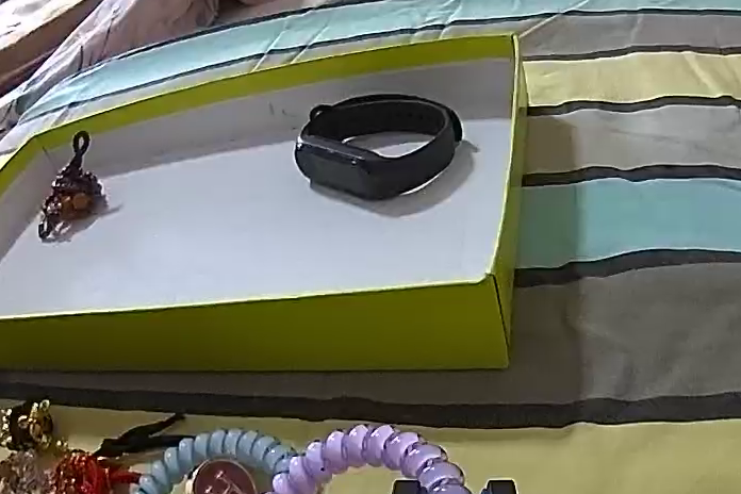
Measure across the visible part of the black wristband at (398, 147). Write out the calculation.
Real size ≈ 6.2 cm
Edge pixels: (296, 147), (457, 147)
Apparent size = 457 - 296 = 161 px
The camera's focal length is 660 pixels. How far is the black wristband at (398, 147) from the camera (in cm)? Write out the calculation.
Depth = focal length * real size / apparent size = 660 * 6.2 / 161 = 25.4 cm
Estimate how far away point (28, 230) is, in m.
0.30
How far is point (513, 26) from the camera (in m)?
0.33
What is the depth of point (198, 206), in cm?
26.5
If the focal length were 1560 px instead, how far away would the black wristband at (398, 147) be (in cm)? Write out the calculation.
Depth = focal length * real size / apparent size = 1560 * 6.2 / 161 = 60.1 cm
